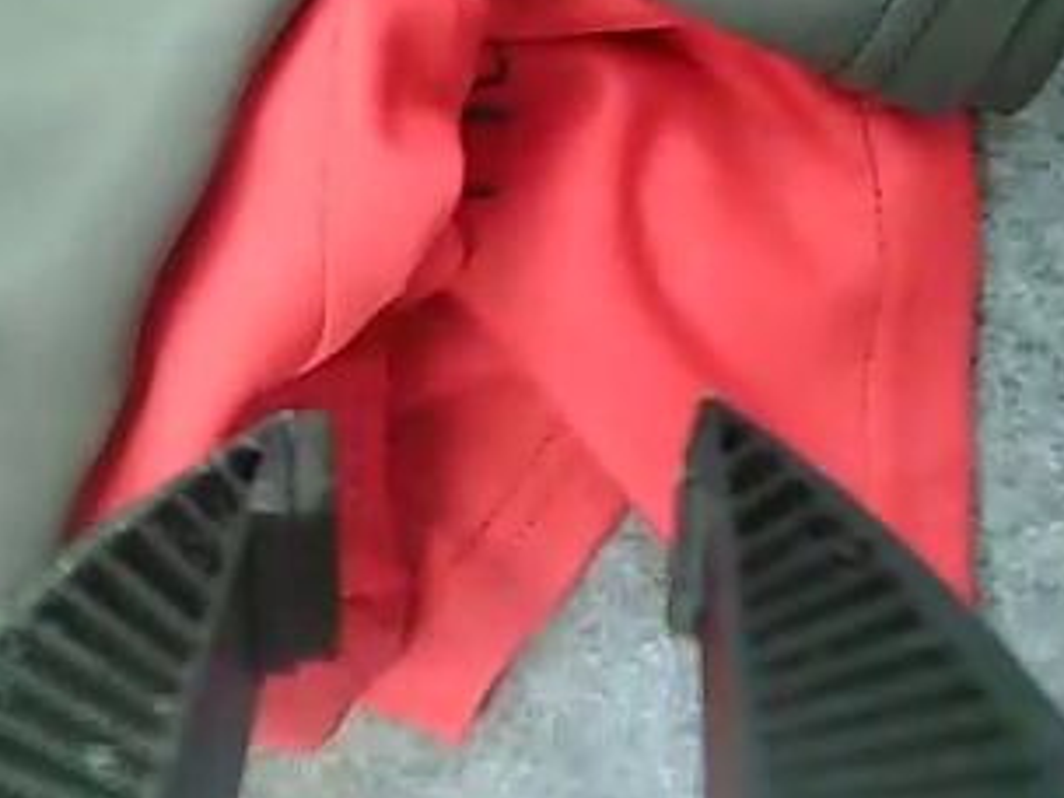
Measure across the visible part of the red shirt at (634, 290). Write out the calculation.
True span: about 12.0 cm
Edges: (432, 733), (747, 46)
Span in pixels = sqrt((747 - 432)^2 + (733 - 46)^2) = 756 px
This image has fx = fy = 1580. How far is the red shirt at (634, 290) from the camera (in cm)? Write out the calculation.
Distance from the camera = focal length * true span / span in pixels = 1580 * 12.0 / 756 = 25.1 cm
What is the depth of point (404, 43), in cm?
18.5
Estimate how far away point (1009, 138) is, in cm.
24.5
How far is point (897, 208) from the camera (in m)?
0.235
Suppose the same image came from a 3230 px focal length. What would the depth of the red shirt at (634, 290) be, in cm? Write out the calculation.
Distance from the camera = focal length * true span / span in pixels = 3230 * 12.0 / 756 = 51.3 cm
